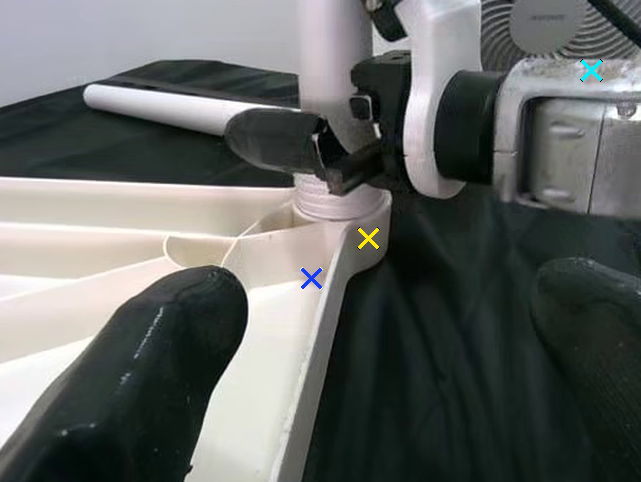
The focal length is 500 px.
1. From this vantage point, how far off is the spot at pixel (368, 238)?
Approximately 26 centimeters.
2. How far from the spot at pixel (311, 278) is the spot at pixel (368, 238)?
Approximately 4 centimeters.
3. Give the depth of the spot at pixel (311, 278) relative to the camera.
Approximately 26 centimeters.
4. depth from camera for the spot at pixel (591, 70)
Approximately 16 centimeters.
